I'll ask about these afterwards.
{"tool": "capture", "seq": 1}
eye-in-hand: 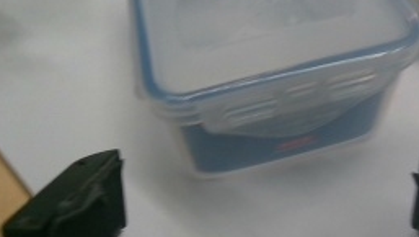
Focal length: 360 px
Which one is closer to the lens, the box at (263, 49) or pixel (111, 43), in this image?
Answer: Comparing the box at (263, 49) with pixel (111, 43), the nearer to the camera is the box at (263, 49).
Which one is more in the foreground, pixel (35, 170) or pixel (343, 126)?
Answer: Between pixel (35, 170) and pixel (343, 126), the one more in the foreground is pixel (343, 126).
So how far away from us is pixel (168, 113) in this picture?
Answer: Pixel (168, 113) is at a depth of 14.3 centimetres.
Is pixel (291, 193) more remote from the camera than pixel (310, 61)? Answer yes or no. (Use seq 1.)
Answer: yes
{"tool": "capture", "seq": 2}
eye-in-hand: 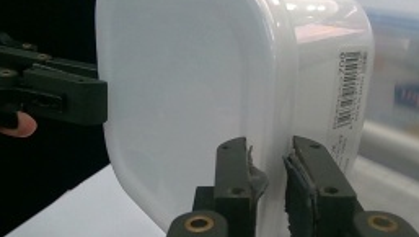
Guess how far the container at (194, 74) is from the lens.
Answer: Seen from the camera, the container at (194, 74) lies at a depth of 14.7 centimetres.
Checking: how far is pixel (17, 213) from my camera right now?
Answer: The depth of pixel (17, 213) is 126.2 centimetres.
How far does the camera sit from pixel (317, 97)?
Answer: The camera sees pixel (317, 97) at a depth of 11.9 centimetres.
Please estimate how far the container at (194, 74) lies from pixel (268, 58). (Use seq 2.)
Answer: The container at (194, 74) and pixel (268, 58) sit about 5.4 centimetres from each other.
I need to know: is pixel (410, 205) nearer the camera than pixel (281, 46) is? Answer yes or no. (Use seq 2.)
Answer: no
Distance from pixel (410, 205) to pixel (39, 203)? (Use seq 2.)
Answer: distance from pixel (39, 203) to pixel (410, 205) is roughly 127.8 centimetres
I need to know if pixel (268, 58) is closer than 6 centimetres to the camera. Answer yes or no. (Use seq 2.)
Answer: no
